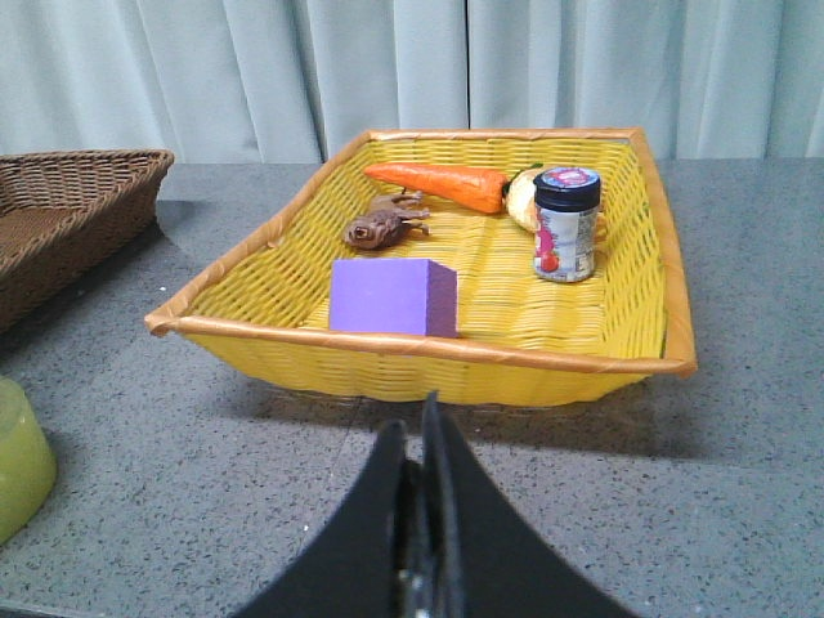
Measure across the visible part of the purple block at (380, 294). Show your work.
Physical span ≈ 7.9 cm
Edge pixels: (329, 292), (457, 298)
Span in pixels = √((457 - 329)² + (298 - 292)²) = 128 px
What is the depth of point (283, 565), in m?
0.300
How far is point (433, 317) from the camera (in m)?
0.352
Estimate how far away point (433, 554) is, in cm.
9.4
